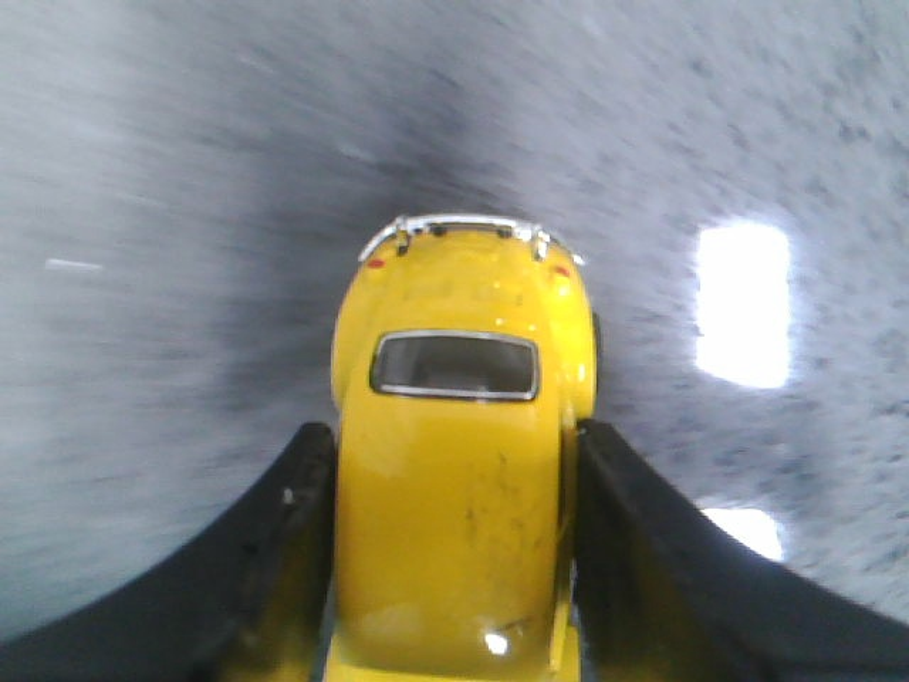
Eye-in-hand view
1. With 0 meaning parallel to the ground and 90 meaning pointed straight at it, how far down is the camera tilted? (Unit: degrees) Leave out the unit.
76
